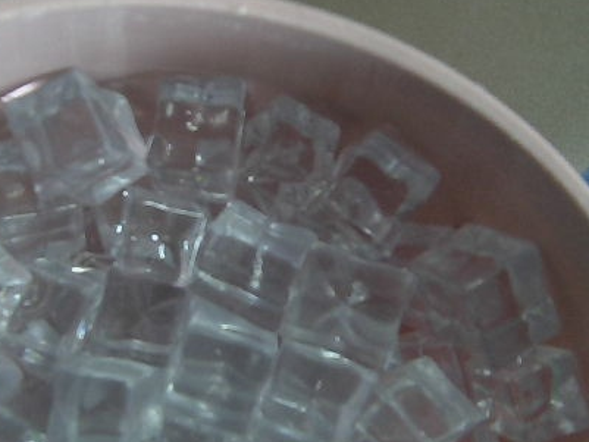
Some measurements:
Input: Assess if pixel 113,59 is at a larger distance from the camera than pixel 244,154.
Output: No.
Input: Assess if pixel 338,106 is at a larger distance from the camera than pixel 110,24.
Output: Yes.
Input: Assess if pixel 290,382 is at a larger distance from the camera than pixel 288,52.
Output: Yes.
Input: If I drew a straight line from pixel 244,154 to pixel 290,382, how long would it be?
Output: I get 2.1 inches.
